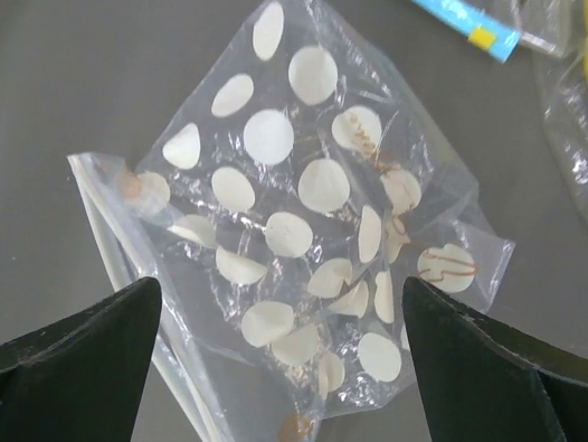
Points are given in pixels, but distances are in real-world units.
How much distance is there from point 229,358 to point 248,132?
129mm

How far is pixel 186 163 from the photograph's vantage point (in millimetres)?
261

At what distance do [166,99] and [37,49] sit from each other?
0.166 m

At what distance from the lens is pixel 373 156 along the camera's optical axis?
23.6 cm

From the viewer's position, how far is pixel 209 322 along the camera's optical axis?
25.0 cm

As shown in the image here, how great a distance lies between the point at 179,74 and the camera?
0.363 meters

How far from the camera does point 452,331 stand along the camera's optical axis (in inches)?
4.15

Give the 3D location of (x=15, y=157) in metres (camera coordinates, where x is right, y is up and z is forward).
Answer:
(-0.267, 0.061, 0.414)

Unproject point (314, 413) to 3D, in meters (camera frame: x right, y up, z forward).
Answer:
(0.013, -0.121, 0.273)

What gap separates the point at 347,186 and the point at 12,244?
338mm

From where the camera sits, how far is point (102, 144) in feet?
1.251

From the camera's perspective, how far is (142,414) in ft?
1.110

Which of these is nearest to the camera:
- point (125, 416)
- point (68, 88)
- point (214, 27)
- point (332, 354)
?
point (125, 416)

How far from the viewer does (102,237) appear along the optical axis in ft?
0.952

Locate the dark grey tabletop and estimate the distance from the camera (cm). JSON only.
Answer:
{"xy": [24, 90], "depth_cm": 42.0}

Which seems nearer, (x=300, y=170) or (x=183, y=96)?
(x=300, y=170)

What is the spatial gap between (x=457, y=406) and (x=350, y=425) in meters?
0.207

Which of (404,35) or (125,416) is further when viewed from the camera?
(404,35)
